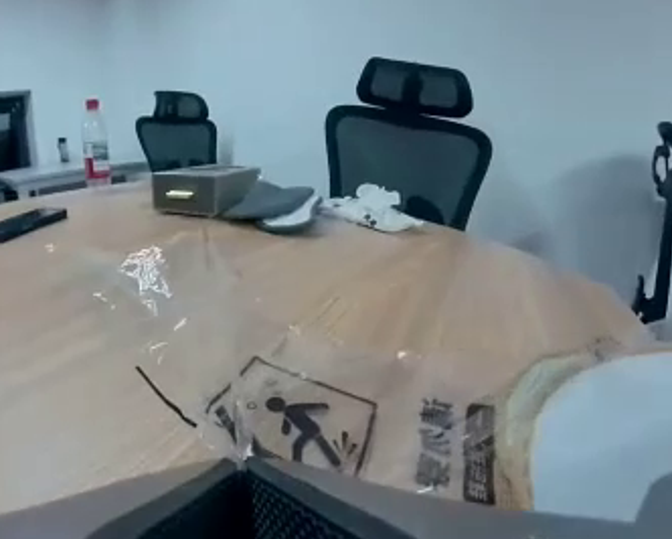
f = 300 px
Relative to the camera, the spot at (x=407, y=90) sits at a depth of 0.991m.
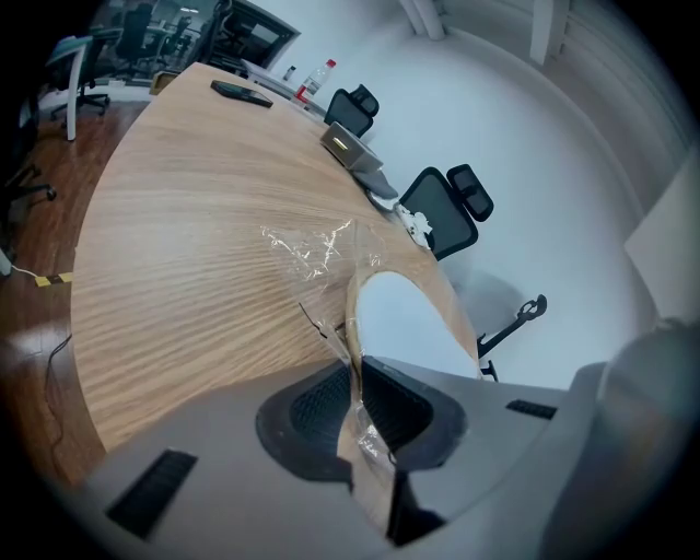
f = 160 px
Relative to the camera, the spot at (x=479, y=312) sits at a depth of 1.246m.
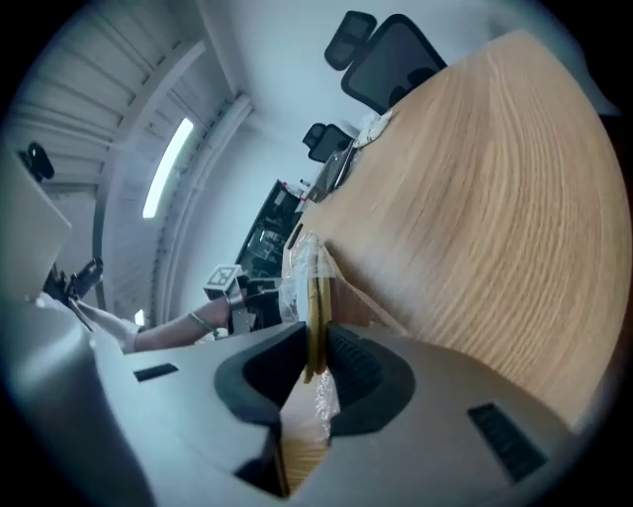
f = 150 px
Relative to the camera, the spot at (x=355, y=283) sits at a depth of 0.172m.
